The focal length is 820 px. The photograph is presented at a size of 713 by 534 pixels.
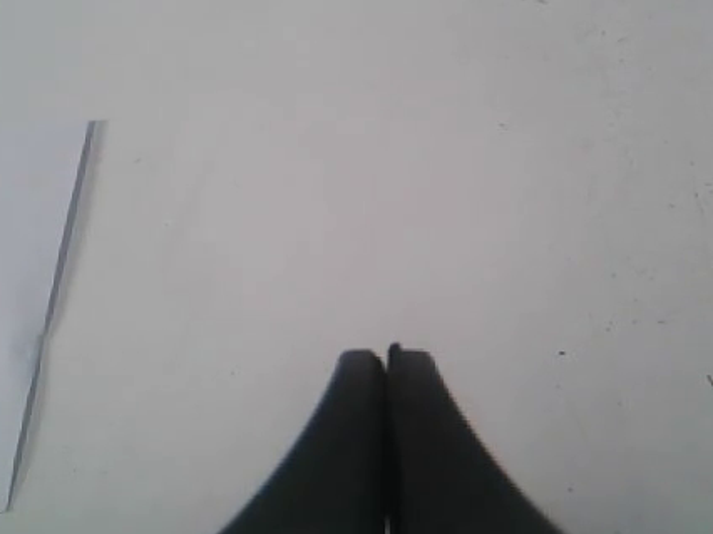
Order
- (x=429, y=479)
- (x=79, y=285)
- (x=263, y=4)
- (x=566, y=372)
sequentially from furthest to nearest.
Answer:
(x=263, y=4), (x=79, y=285), (x=566, y=372), (x=429, y=479)

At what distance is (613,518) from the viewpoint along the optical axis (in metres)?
0.213

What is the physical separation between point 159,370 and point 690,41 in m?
0.227

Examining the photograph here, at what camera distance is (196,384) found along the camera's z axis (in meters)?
0.255

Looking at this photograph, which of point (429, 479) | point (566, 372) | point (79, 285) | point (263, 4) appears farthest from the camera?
point (263, 4)

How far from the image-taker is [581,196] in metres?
0.272

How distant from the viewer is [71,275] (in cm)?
28.6

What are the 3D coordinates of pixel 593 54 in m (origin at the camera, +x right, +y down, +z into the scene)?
(0.091, -0.082, 0.311)

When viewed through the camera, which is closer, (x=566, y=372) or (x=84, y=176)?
(x=566, y=372)

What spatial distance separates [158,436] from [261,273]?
0.060 metres

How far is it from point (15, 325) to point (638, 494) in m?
0.197

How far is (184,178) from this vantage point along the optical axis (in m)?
0.304

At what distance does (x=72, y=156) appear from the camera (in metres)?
0.319

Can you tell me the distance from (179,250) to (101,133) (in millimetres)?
74

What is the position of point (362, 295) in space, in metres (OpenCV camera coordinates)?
(0.002, 0.009, 0.263)

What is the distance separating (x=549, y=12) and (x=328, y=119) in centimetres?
10.3

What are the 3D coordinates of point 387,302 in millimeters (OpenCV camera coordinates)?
(10, 11, 260)

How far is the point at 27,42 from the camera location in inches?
14.49

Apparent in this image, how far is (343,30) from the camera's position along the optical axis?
1.121 feet

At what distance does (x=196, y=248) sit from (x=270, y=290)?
0.110ft

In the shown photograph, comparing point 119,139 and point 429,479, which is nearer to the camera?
point 429,479

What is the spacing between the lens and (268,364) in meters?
0.254

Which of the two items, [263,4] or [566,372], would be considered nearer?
[566,372]
